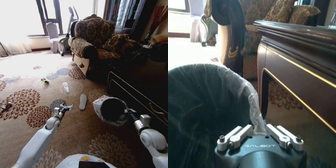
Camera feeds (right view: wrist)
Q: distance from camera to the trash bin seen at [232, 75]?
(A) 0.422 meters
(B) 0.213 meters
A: B
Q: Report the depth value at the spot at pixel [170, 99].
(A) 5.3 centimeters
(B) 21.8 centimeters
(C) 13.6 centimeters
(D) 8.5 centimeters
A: B
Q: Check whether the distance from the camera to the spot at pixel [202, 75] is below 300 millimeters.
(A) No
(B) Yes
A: B
